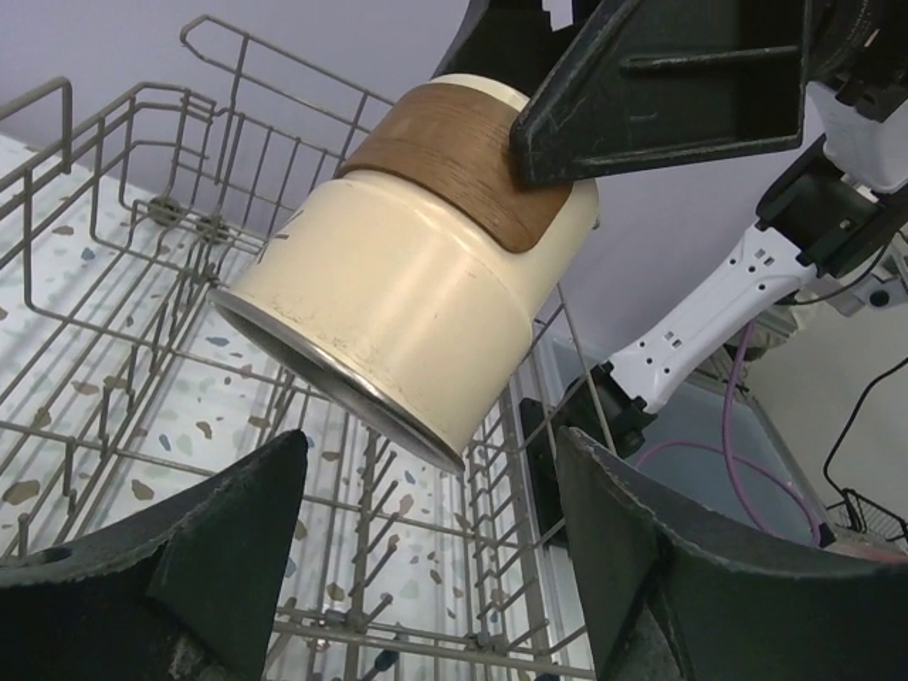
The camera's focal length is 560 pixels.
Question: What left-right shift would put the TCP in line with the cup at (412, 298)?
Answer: Left by 0.2 cm.

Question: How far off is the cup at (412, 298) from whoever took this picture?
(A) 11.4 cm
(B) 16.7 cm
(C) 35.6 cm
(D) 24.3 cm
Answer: A

